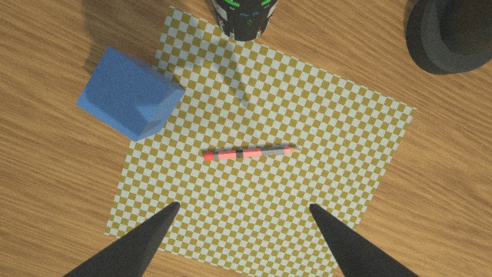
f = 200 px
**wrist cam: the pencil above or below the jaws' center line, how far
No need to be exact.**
Up 14 mm.

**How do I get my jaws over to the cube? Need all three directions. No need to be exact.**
Left 89 mm / up 71 mm / forward 38 mm.

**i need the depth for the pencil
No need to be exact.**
214 mm.

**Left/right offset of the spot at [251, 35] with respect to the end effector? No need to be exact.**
Right 6 mm.

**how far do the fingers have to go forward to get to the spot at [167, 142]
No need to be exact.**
90 mm.

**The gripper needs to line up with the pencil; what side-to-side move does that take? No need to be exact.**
Right 5 mm.

